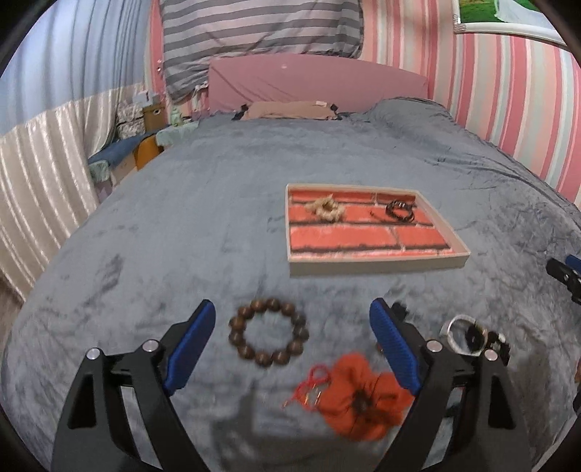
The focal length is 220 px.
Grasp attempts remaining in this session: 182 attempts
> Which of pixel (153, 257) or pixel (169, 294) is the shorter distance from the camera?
pixel (169, 294)
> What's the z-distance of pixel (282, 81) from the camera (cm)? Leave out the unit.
152.9
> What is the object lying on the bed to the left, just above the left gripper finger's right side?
It is a loop of dark brown beads, resembling a bracelet.
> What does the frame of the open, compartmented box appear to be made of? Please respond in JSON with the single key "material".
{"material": "wood"}
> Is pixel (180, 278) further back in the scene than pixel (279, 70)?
no
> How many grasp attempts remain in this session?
182 attempts
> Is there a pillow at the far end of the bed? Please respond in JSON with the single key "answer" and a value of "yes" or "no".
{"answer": "yes"}
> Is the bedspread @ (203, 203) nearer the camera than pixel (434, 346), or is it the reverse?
pixel (434, 346)
